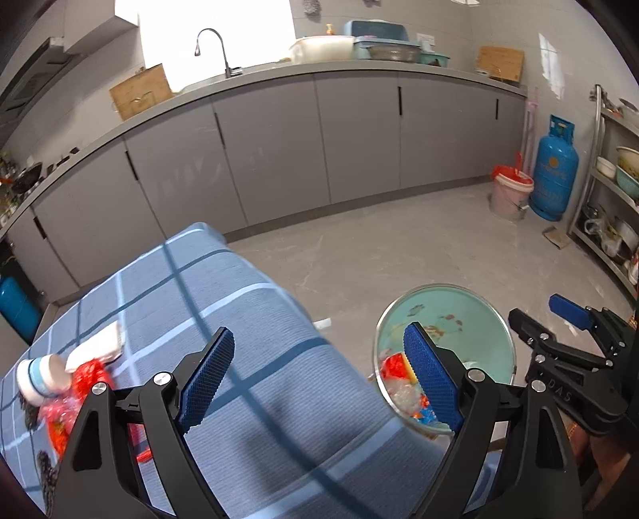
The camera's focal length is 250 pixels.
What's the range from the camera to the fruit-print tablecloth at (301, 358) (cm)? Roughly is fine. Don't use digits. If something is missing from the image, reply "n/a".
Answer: n/a
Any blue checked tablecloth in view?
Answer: Yes.
